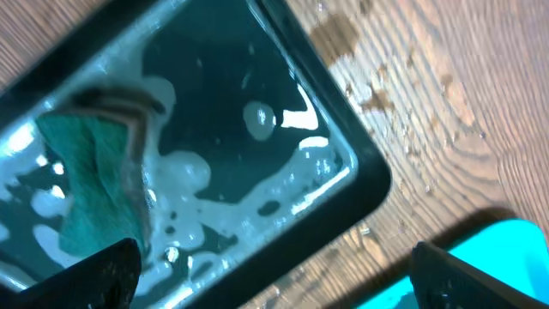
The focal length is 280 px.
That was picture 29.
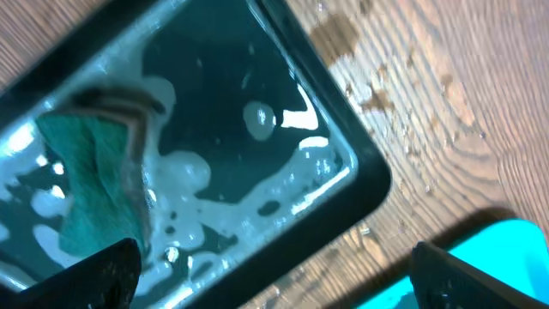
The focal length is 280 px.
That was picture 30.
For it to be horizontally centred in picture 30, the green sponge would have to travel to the right.
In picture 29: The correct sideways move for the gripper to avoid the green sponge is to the right.
